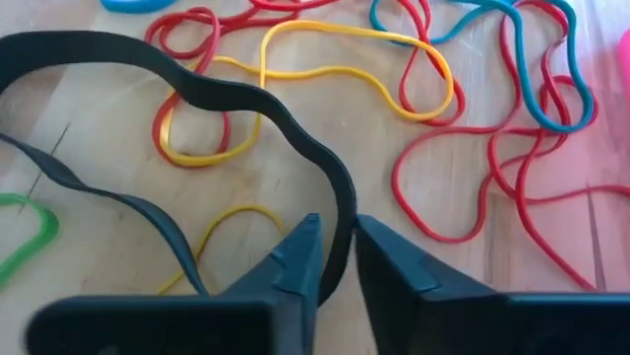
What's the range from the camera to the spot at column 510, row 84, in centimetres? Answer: approximately 14.7 centimetres
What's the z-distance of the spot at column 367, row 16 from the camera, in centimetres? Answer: approximately 15.2 centimetres
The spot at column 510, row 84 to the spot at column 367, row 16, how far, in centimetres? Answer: approximately 7.4 centimetres
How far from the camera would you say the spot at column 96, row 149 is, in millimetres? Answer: approximately 120 millimetres
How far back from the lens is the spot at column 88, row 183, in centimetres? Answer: approximately 11.5 centimetres
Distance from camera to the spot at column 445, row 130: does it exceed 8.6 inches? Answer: no
